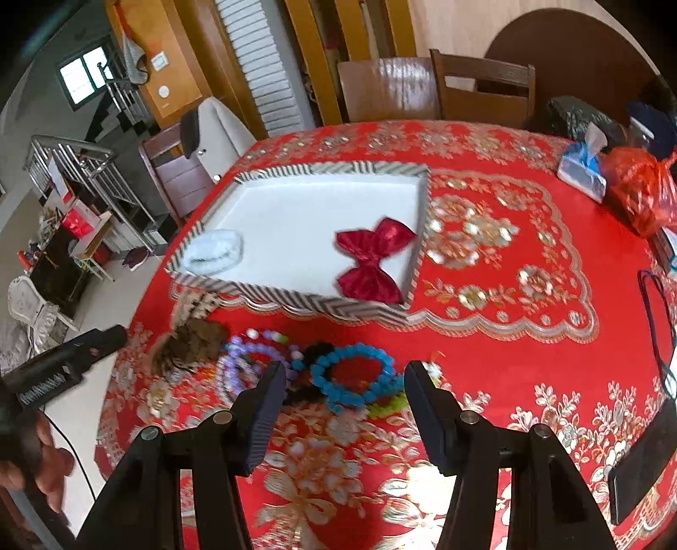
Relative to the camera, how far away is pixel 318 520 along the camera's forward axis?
156 millimetres

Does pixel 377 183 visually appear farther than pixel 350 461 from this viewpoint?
Yes

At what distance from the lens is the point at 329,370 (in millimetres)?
223

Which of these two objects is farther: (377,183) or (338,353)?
(377,183)

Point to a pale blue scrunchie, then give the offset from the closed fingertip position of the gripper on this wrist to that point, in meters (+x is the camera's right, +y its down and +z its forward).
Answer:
(216, 254), offset (-0.162, -0.096, 0.177)

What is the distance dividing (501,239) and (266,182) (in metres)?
0.376

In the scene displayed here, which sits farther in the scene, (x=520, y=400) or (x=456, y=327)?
(x=456, y=327)

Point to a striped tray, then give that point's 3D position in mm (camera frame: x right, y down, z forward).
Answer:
[292,296], at (-46, -4, 242)

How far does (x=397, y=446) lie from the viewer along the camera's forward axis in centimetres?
18.0

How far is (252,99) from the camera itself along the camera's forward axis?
83.6 centimetres

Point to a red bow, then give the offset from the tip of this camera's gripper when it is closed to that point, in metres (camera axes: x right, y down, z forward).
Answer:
[372,258], offset (0.030, -0.078, 0.127)

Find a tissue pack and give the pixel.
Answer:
(582, 169)

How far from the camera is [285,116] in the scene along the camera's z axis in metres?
0.919

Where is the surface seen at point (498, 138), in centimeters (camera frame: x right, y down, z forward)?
(33.4, -34.5, 40.1)

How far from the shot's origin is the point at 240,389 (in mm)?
215

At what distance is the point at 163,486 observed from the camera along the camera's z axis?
0.149 feet

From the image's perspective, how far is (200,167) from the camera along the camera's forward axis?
789 mm

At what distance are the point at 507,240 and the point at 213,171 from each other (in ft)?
3.127

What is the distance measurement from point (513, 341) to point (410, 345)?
100 millimetres

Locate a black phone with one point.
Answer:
[643, 466]

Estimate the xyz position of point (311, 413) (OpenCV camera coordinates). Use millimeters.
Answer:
(-26, 97, 209)

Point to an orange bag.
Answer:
[639, 191]

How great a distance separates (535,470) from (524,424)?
0.163 metres
